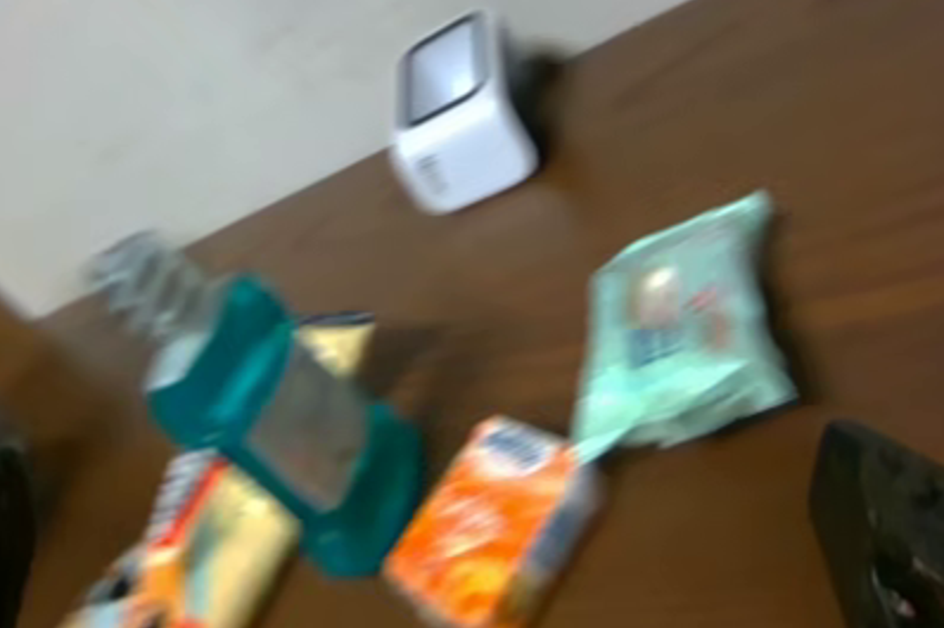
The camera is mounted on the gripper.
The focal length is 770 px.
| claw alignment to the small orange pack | 1.3 inches to the right and 5.7 inches down |
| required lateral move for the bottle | left |
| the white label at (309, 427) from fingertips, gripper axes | 1.6 inches to the left, 5.5 inches down and 7.2 inches forward |
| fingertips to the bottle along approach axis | 6.7 inches |
